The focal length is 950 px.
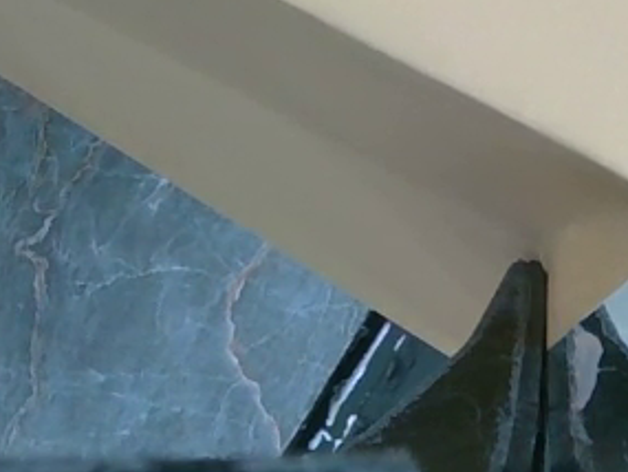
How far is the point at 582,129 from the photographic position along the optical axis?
0.11 m

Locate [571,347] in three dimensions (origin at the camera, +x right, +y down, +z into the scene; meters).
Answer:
(0.028, 0.013, 0.104)

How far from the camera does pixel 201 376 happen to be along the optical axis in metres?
0.35

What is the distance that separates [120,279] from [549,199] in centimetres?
23.3

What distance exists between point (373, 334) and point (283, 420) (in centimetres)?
4.5

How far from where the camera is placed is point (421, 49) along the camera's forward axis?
11.8cm

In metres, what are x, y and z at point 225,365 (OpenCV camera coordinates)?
(-0.028, 0.044, 0.351)

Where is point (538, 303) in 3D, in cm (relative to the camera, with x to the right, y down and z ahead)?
(2.8, 0.9, 11.8)

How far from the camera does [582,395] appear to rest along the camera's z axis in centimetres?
8.9

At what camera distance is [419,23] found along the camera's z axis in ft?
0.39

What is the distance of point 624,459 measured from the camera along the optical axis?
72mm

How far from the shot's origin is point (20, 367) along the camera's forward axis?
32.9 cm

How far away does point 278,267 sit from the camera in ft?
1.17

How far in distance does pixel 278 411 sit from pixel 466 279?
205 millimetres

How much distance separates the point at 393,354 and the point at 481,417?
0.957ft

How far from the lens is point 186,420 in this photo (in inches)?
13.71
